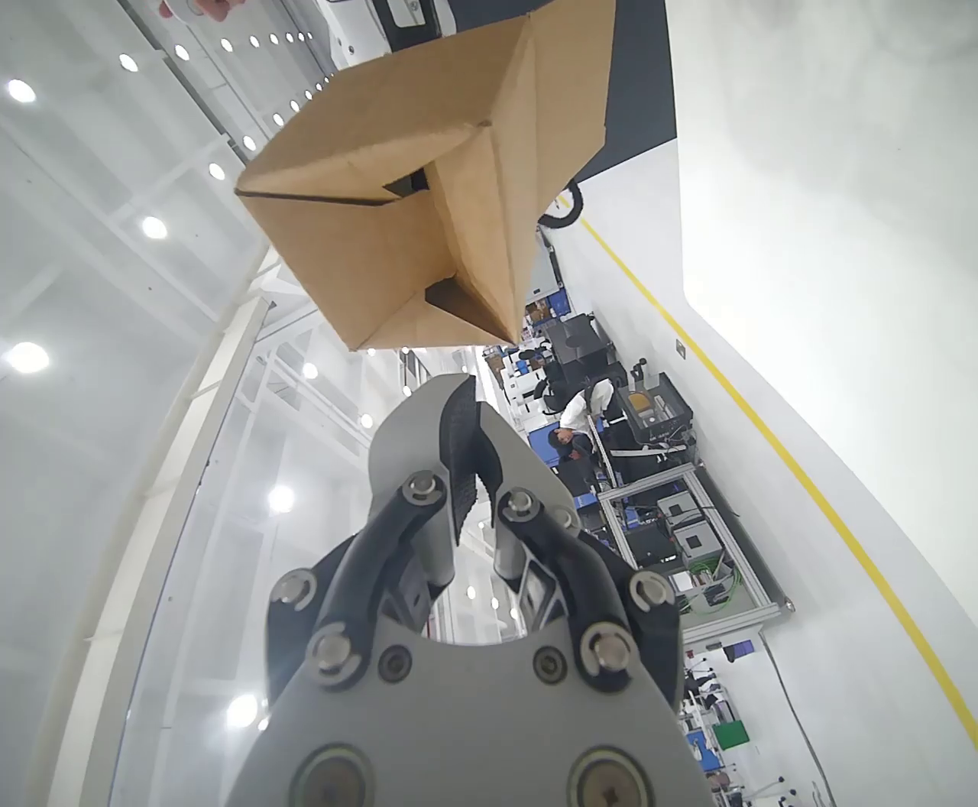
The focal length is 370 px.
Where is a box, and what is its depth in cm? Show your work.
Pixel: (385, 242)
Opposite edges: (409, 48), (505, 342)
Size in the image = sqrt((505 - 409)**2 + (342 - 48)**2) = 309 px
True size ~ 11.4 cm
Depth = focal length * true size / size in the image = 370 * 11.4 / 309 = 13.7 cm
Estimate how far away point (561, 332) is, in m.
4.932
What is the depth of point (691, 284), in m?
0.640
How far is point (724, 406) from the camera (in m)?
2.230
